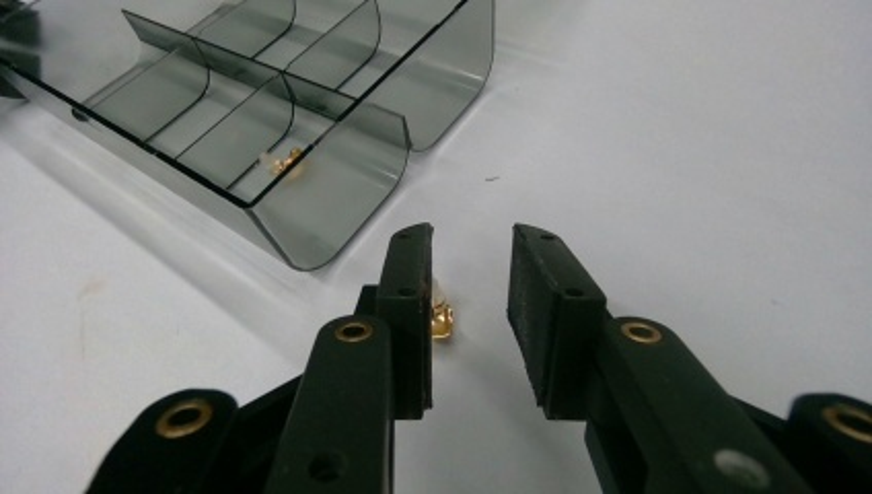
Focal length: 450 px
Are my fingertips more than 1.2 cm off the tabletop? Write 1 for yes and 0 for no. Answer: 1
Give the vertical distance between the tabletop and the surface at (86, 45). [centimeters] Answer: 2.0 cm
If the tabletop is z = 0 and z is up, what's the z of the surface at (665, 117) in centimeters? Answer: 0.0 cm
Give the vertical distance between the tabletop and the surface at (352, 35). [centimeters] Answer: 1.8 cm
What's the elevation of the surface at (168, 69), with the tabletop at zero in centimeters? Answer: 2.1 cm
